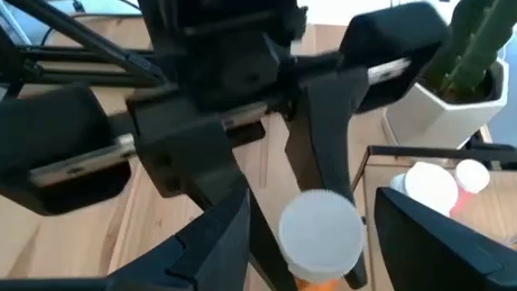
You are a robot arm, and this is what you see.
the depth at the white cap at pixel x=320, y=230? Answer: About 4.2 inches.
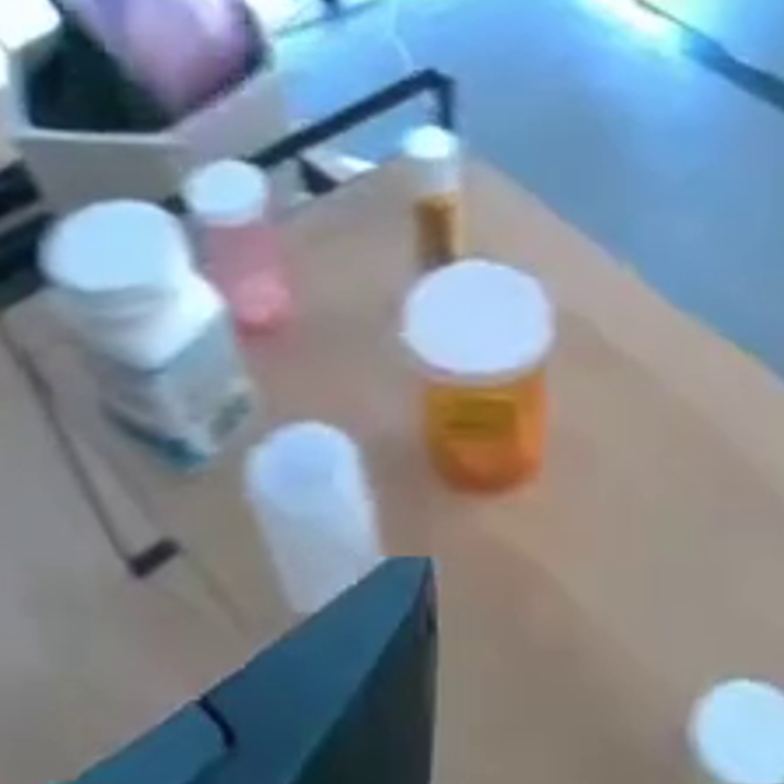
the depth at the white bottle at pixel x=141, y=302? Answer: About 12.9 inches.
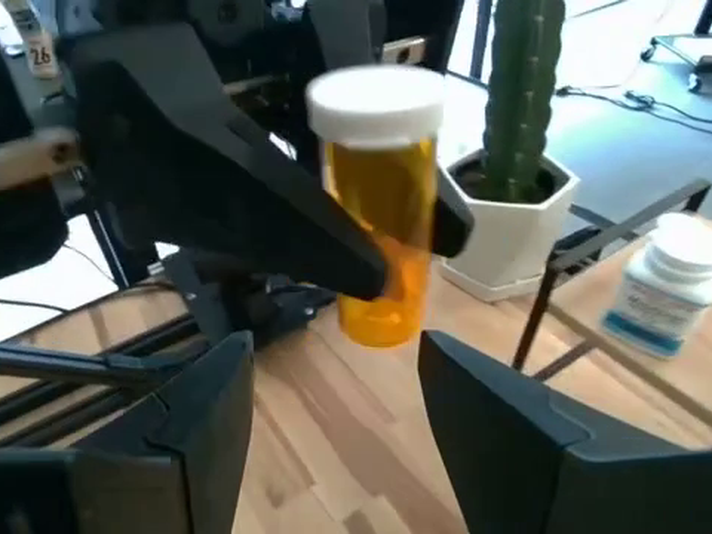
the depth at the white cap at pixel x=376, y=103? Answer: About 2.9 inches.
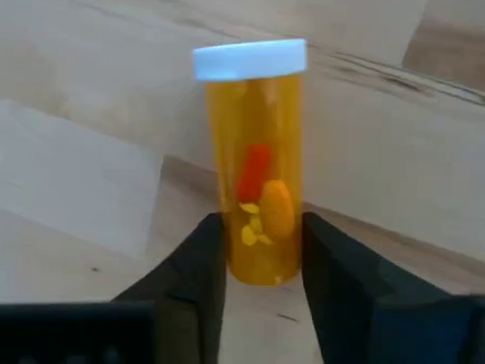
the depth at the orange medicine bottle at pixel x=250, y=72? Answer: About 3.2 inches.
